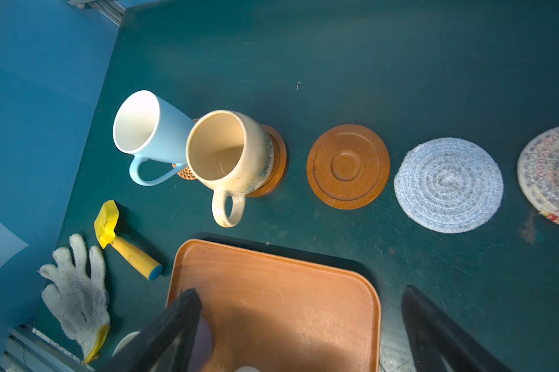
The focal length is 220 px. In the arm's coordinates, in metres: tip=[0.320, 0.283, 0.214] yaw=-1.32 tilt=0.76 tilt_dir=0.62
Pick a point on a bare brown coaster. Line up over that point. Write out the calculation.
Bare brown coaster: at (348, 165)
Going straight down, the gripper lands at: (343, 253)
Gap right in the image ≈ 0.014 m
Gap up in the image ≈ 0.107 m
Image right, in the arm's axes = (cos(yaw), sin(yaw)) = (cos(-1.32), sin(-1.32)) = (0.248, -0.969)
Image up, in the arm's axes = (-sin(yaw), cos(yaw)) = (0.969, 0.248)
Move = gap right × image right + gap up × image up = 0.014 × (0.248, -0.969) + 0.107 × (0.969, 0.248) = (0.107, 0.013) m
Goal = tip + move = (0.320, 0.283) + (0.107, 0.013) = (0.427, 0.296) m
Length of the move = √(0.107² + 0.013²) = 0.108 m
Lined up before moving (within 0.02 m)? 0.108 ≥ 0.02, so no
